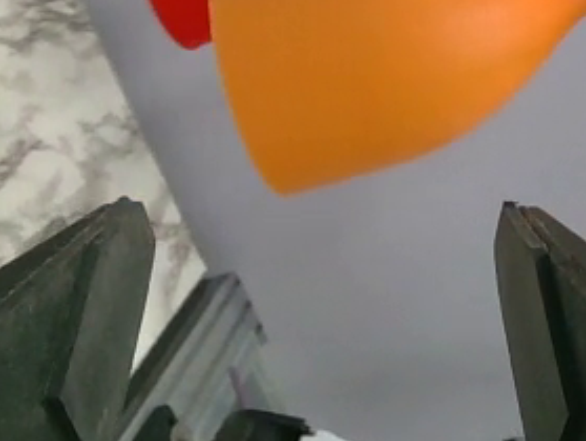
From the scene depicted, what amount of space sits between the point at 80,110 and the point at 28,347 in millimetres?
674

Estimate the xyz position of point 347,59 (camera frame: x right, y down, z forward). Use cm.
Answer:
(1.6, -4.8, 24.3)

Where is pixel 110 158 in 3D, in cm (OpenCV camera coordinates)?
(-16.7, -5.8, 77.1)

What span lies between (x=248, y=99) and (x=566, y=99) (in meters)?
0.557

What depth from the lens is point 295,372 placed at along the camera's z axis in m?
0.955

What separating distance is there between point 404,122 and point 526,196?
22.42 inches

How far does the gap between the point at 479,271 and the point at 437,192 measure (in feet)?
0.316

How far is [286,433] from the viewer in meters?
0.610

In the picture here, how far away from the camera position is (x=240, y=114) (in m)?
0.256

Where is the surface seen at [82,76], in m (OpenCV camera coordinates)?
(-0.191, -0.132, 0.759)

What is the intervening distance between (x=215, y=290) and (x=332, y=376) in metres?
0.171

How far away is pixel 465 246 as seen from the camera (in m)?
0.830

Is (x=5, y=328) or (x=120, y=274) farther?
(x=120, y=274)

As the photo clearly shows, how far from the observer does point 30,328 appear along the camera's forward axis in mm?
98

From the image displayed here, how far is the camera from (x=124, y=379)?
13.9 cm

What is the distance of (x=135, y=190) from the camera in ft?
2.610

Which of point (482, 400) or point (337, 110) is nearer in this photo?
point (337, 110)

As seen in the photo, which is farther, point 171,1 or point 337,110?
point 171,1

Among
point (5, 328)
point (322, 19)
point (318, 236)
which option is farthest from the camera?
point (318, 236)

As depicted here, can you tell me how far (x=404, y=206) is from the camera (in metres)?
0.830

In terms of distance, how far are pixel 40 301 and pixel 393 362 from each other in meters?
0.837

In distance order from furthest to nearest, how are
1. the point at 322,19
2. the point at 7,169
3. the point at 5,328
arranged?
1. the point at 7,169
2. the point at 322,19
3. the point at 5,328

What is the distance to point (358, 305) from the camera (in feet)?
2.933
